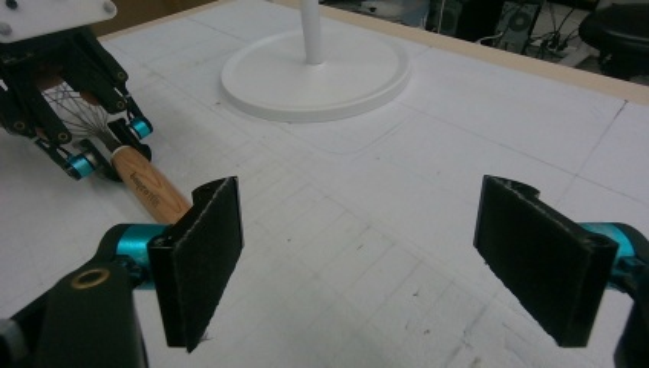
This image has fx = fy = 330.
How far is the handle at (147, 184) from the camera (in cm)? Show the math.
Real span ~ 2.2 cm
Edges: (136, 195), (159, 173)
Span in the image = sqrt((159 - 136)**2 + (195 - 173)**2) = 32 px
Depth = focal length * real span / span in the image = 330 * 2.2 / 32 = 22.7 cm
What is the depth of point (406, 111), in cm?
30.7
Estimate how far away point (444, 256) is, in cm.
19.4
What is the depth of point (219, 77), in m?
0.385
